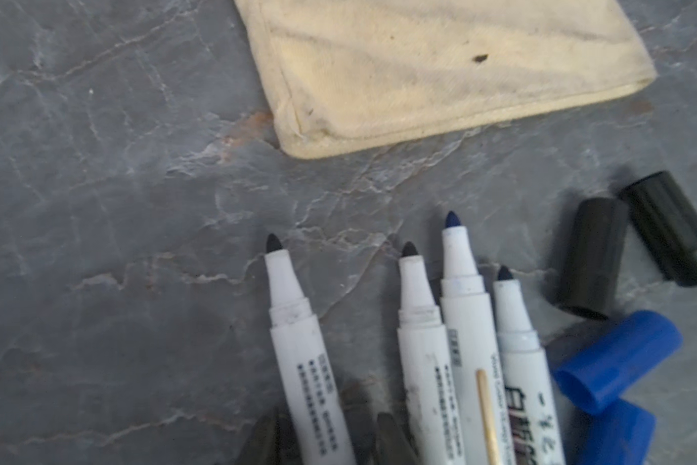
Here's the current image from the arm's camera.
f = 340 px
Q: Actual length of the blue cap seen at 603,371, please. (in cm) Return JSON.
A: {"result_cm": 3.6}
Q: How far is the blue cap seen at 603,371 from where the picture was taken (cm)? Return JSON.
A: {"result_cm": 9.7}
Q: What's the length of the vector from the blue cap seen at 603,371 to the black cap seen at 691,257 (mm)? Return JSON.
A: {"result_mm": 47}
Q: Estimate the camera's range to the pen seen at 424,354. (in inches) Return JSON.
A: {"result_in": 3.7}
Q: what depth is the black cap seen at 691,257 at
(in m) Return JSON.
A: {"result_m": 0.105}
